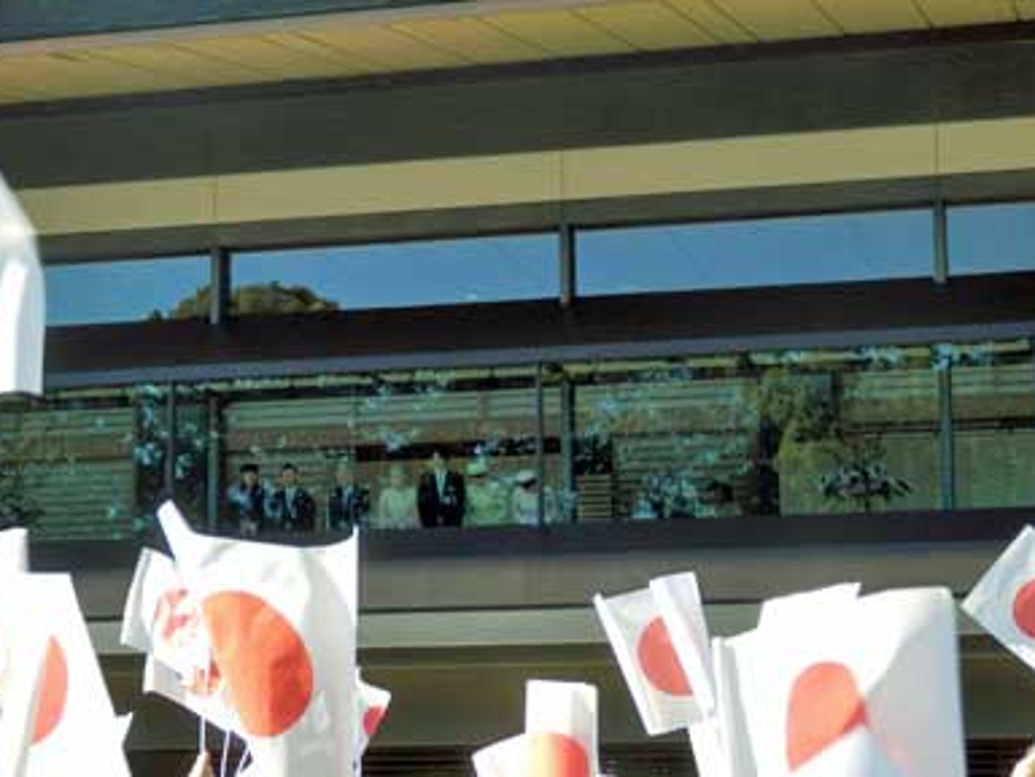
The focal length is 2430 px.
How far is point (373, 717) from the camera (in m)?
11.33
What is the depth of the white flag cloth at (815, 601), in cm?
776.6
